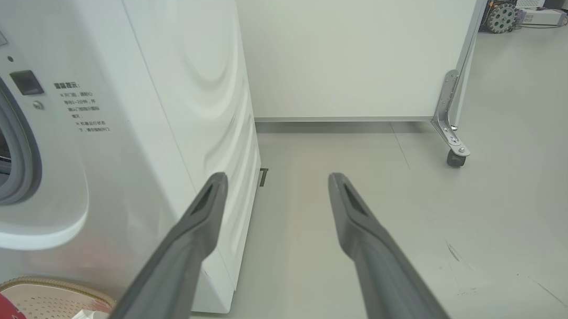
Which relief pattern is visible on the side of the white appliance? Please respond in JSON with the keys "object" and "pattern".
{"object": "side of the white appliance", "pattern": "wavy, embossed"}
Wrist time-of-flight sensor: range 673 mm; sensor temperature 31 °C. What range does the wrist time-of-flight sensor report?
673 mm.
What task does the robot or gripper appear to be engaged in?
It may be preparing for a laundry task, as the open, empty gripper is near what appears to be a washing machine and a basket, but the exact task is not clear.
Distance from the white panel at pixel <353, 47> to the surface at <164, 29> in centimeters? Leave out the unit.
61.8
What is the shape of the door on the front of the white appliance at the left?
The door appears to be round, although only part of it is visible.
